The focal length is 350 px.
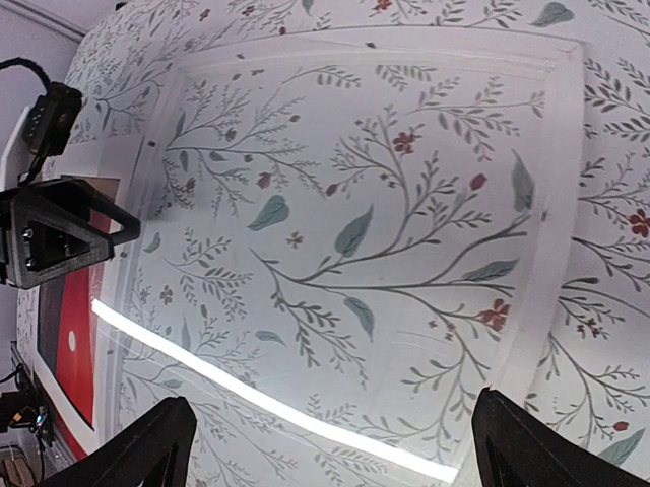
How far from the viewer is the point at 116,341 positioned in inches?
11.60

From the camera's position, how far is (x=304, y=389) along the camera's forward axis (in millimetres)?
197

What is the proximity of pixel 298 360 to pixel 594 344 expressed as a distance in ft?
0.544

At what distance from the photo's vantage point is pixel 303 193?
0.214m

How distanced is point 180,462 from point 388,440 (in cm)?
12.3

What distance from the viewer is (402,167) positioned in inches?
7.32

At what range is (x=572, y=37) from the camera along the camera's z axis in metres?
0.144

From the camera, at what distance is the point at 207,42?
28.9 centimetres

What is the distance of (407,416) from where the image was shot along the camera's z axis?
16.7 centimetres

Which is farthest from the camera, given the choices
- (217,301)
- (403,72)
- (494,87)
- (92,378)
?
(92,378)

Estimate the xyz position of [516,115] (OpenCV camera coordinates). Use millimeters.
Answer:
(102, -68, 159)

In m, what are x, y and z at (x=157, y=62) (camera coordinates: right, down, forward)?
(-0.195, -0.207, 0.330)

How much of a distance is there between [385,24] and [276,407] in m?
0.264

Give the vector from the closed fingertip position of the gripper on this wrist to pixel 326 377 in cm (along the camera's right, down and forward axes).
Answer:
(-0.2, 2.7, 9.8)

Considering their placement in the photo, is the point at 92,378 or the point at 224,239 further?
the point at 92,378

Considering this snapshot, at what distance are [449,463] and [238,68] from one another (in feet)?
1.042

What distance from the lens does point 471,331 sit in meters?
0.159

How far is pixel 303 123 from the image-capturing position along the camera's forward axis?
0.220m

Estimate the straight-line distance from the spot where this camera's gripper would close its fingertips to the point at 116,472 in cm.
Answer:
6.2

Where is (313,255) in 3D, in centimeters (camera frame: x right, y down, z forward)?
(-0.8, 0.8, 20.5)

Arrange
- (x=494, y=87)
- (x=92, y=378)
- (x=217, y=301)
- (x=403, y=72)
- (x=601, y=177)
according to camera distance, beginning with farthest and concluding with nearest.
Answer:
(x=92, y=378), (x=217, y=301), (x=403, y=72), (x=494, y=87), (x=601, y=177)

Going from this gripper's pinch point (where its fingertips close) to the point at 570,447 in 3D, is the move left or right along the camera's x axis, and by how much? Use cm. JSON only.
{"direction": "right", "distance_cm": 5.4}

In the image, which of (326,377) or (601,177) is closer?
(601,177)

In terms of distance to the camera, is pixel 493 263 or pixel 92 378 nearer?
pixel 493 263

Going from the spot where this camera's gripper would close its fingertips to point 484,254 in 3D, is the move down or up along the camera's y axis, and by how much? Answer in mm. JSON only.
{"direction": "up", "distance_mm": 46}

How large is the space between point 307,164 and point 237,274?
0.087 metres
